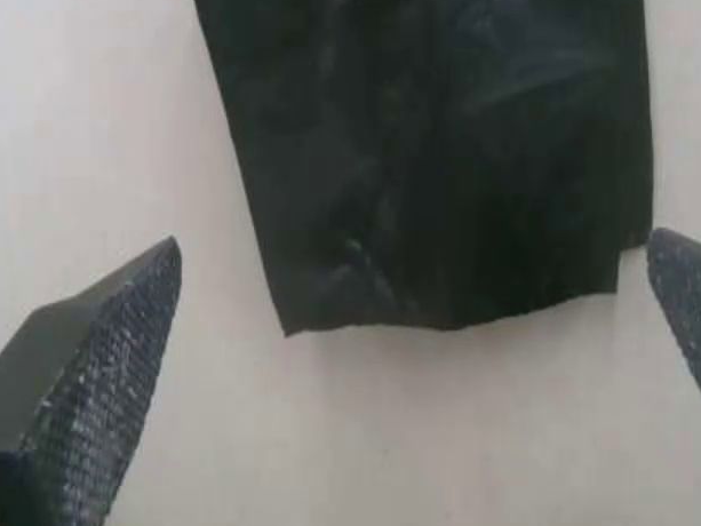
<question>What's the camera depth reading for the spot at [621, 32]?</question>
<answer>37.0 cm</answer>
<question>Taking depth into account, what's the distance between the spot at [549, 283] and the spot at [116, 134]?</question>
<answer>42.6 cm</answer>
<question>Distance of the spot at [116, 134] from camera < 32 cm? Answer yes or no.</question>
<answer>no</answer>
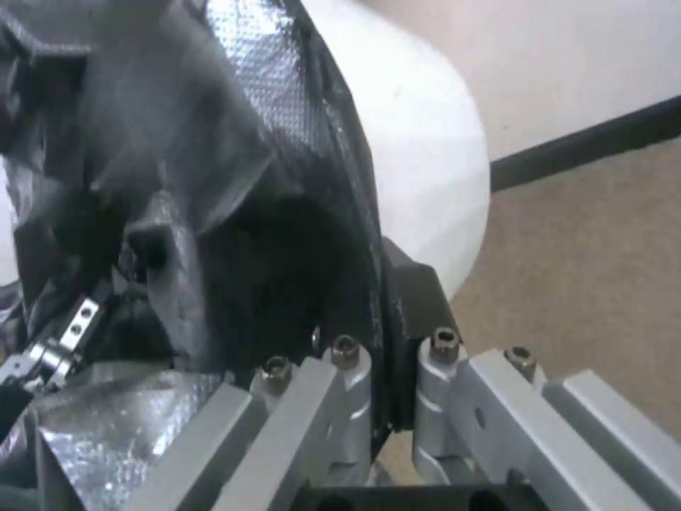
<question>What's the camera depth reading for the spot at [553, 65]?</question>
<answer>44.7 cm</answer>
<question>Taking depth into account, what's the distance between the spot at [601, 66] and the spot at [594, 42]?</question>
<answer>3.8 cm</answer>
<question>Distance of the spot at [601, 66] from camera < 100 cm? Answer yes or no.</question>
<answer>yes</answer>
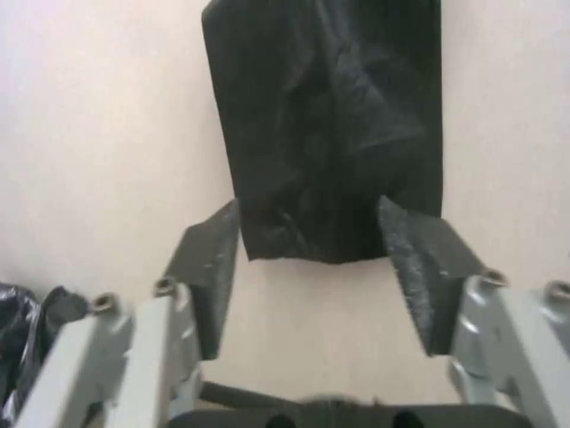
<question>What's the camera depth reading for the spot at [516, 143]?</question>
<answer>37.3 cm</answer>
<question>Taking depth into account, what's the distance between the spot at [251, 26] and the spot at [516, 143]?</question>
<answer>36.5 cm</answer>
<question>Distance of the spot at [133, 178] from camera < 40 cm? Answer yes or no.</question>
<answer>no</answer>
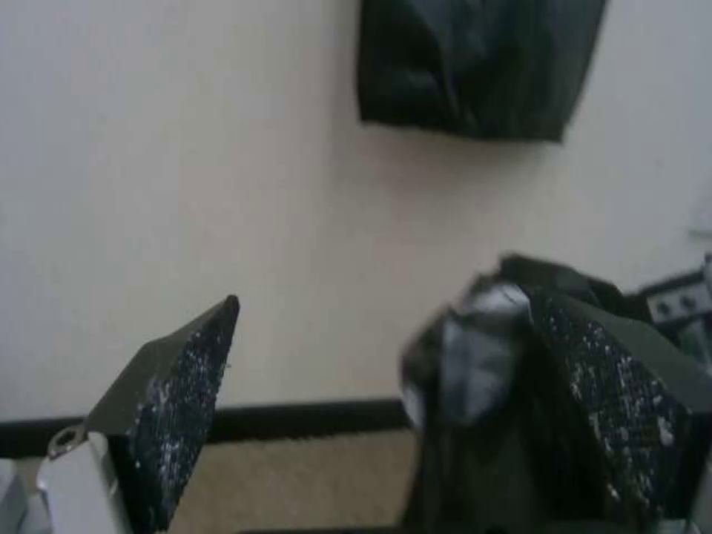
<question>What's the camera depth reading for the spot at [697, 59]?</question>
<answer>47.4 cm</answer>
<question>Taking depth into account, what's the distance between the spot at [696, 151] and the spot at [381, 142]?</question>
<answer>49.3 cm</answer>
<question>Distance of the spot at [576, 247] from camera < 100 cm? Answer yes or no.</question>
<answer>yes</answer>
